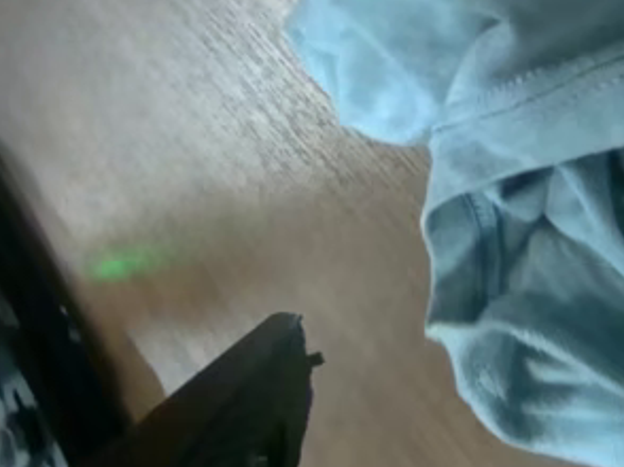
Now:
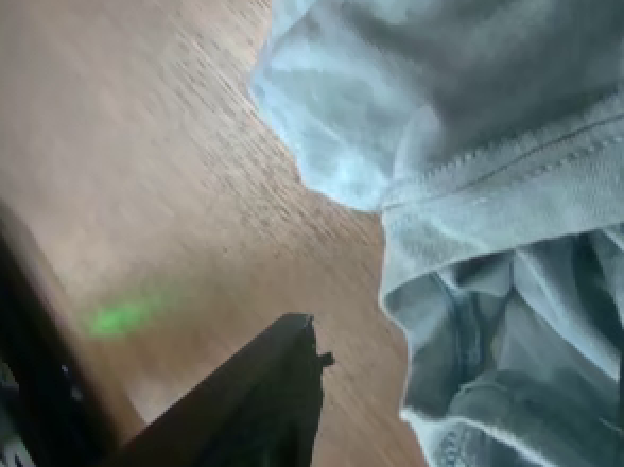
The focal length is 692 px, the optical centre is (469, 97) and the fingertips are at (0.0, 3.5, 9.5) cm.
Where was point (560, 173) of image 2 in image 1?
[612, 91]
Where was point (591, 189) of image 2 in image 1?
out of view
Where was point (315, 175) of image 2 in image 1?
[354, 110]
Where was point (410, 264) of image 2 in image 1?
[457, 180]
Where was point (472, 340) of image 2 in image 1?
[493, 269]
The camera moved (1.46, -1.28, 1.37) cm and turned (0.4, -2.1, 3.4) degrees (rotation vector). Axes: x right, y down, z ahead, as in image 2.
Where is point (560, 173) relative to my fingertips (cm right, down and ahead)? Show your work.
Match in image 1: (612, 91)
Lens distortion: small
Without the rotation = (612, 91) rotated by (-0.4, 2.1, -3.4) degrees = (638, 87)
Disparity in y = 87 - 173 = -86 px
Pixels from centre = 87 - 97 = -10 px
Depth = (focal length · move down - pixels from centre · move ahead) / disparity = (692 · (-1.28) - (-10) · 1.37) / (-86) = (-885.76 - (-13.7)) / (-86) = -872.06 / (-86) = 10.1 cm
Right of the camera = (x - centre x) · depth / focal length = (560 - 469) · 10.1 / 692 = 1.3 cm
Down from the camera = (y - centre y) · depth / focal length = (173 - 97) · 10.1 / 692 = 1.1 cm
From the fingertips = (right, down, depth) - fingertips = (1.3, 1.1, 10.1) - (0.0, 3.5, 9.5) = (1.3, -2.4, 0.6) cm
Between the fingers? no
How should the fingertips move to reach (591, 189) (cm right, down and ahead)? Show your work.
Match in image 1: out of view, so can't triangulate
Estimated depth ≈ 9.9 cm
Right of the camera = (x - centre x) · depth / focal length = (591 - 469) · 9.9 / 692 = 1.7 cm
Down from the camera = (y - centre y) · depth / focal length = (189 - 97) · 9.9 / 692 = 1.3 cm
From the fingertips = (right, down, depth) - fingertips = (1.7, 1.3, 9.9) - (0.0, 3.5, 9.5) = (1.7, -2.2, 0.4) cm
Between the fingers? maybe
